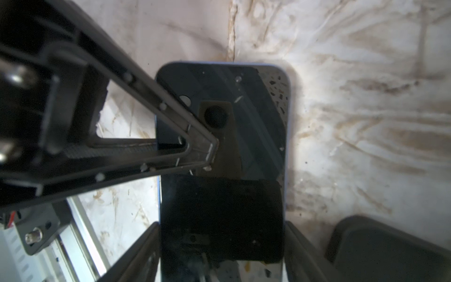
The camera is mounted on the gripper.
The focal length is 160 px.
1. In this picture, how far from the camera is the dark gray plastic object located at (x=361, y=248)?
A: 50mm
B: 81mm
B
